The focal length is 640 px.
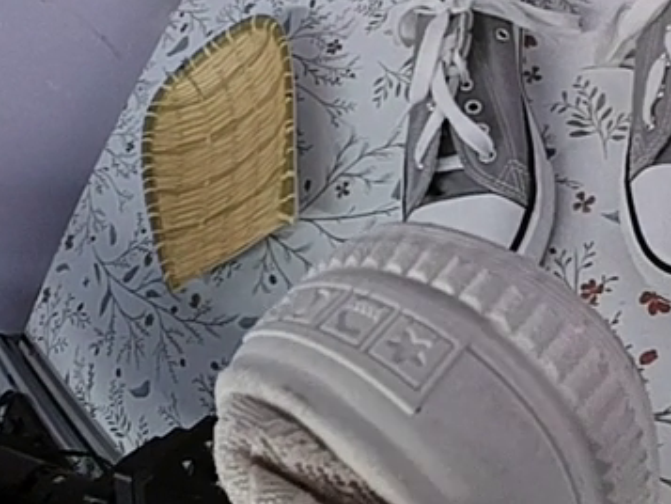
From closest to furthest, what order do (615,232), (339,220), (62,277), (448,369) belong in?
(448,369) → (615,232) → (339,220) → (62,277)

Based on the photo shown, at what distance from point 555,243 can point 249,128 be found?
0.269 meters

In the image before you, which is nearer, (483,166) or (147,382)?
(483,166)

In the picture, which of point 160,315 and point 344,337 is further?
point 160,315

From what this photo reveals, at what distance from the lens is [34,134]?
670mm

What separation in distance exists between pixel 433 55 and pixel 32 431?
51.1cm

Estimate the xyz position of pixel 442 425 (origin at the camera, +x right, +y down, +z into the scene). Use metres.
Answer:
(0.015, 0.025, 0.088)

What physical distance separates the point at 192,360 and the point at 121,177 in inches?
9.30

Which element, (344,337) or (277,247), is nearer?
(344,337)

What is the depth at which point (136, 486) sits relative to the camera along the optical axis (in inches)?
9.11

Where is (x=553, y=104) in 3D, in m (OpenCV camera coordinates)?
(0.129, -0.088, 0.358)

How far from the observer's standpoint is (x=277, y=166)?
0.442 metres

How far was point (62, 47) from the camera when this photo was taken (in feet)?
2.153

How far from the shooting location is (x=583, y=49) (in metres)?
0.356

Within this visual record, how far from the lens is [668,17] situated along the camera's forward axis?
10.54 inches

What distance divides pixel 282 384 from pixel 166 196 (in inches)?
17.13

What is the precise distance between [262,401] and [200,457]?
171 mm

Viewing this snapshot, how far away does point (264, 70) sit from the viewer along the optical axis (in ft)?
1.647

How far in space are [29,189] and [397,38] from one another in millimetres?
477

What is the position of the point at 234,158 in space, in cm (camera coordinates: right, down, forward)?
(-8.0, -7.4, 50.2)

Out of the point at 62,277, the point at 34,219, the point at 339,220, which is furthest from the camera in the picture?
the point at 34,219

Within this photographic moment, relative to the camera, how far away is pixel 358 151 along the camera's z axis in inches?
17.26

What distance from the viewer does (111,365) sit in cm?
53.5
